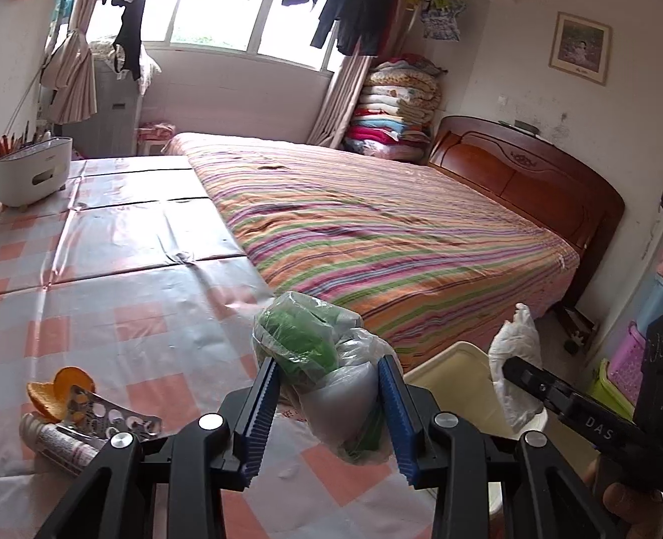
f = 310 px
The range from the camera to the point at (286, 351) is 0.12 m.
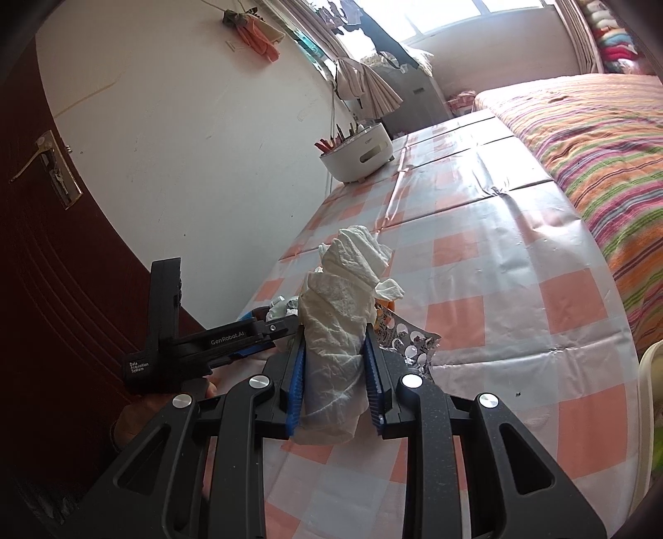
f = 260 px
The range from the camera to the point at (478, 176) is 0.37 m.
